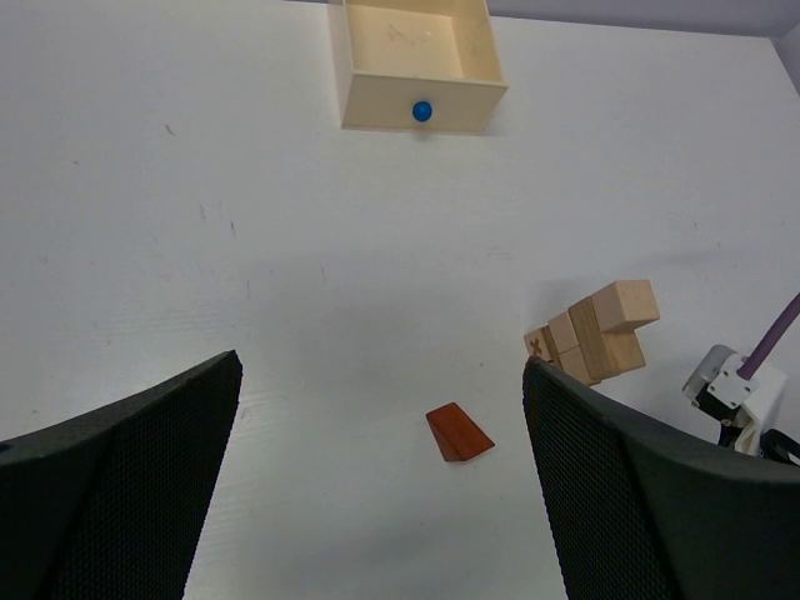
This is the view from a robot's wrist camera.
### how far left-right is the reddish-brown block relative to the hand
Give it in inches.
2.1 inches to the right.

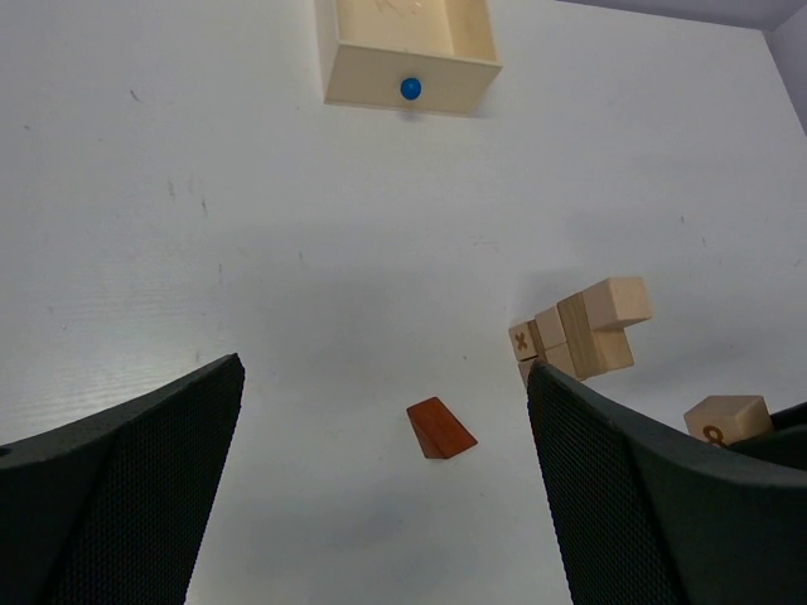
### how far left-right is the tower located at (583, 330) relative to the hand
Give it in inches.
5.4 inches to the right.

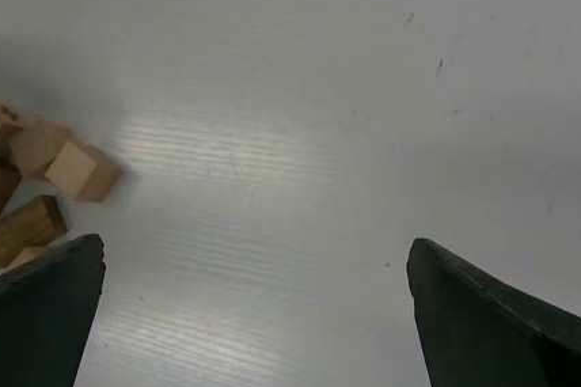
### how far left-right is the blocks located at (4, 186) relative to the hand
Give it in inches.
7.5 inches to the left.

